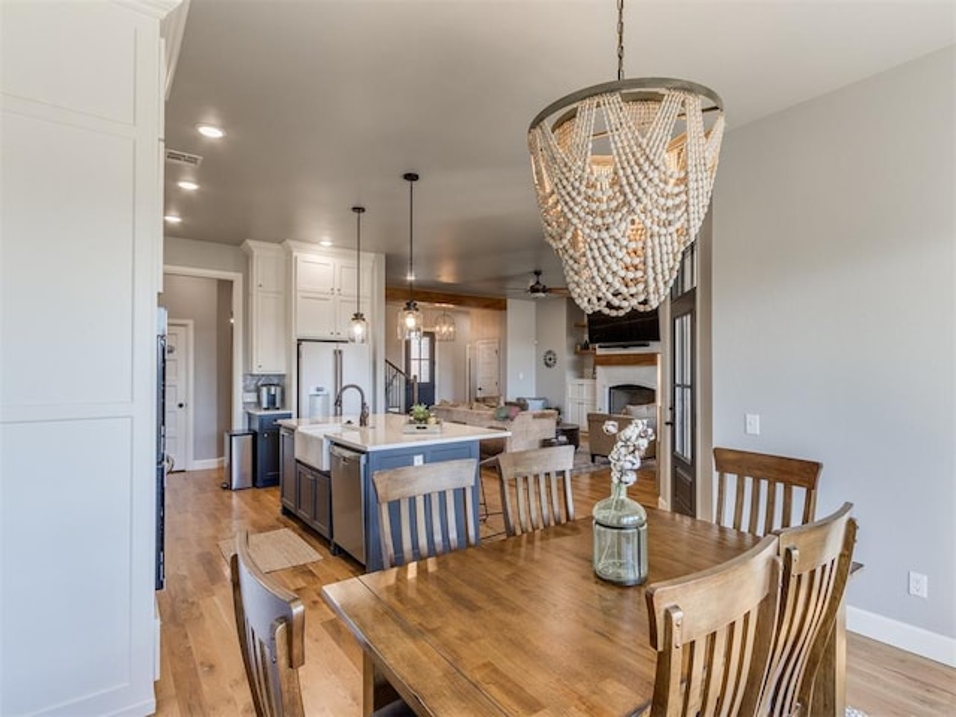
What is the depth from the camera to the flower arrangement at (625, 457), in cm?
163.6
